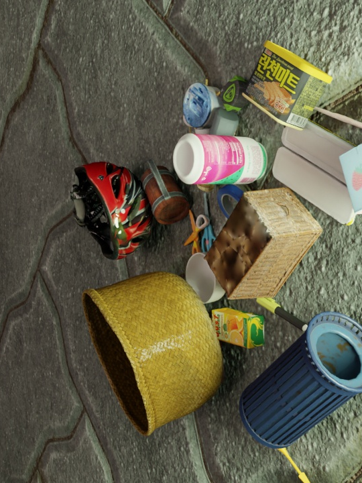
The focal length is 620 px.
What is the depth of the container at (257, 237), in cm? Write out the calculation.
Opposite edges: (296, 196), (225, 292)
Actual span ≈ 21.4 cm
Apparent span = √((296 − 225)² + (292 − 196)²) = 119 px
Distance = focal length × actual span ÷ apparent span = 620 × 21.4 ÷ 119 = 111.5 cm
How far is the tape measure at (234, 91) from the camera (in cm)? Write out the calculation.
Opposite edges: (235, 75), (235, 112)
Actual span ≈ 7.0 cm
Apparent span = 112 − 75 = 37 px
Distance = focal length × actual span ÷ apparent span = 620 × 7.0 ÷ 37 = 117.3 cm
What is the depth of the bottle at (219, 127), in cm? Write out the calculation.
Opposite edges: (233, 112), (201, 190)
Actual span ≈ 16.7 cm
Apparent span = √((233 − 201)² + (190 − 112)²) = 84 px
Distance = focal length × actual span ÷ apparent span = 620 × 16.7 ÷ 84 = 123.3 cm
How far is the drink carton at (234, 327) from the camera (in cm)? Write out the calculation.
Opposite edges: (212, 320), (264, 332)
Actual span ≈ 10.6 cm
Apparent span = √((264 − 212)² + (332 − 320)²) = 53 px
Distance = focal length × actual span ÷ apparent span = 620 × 10.6 ÷ 53 = 124.0 cm
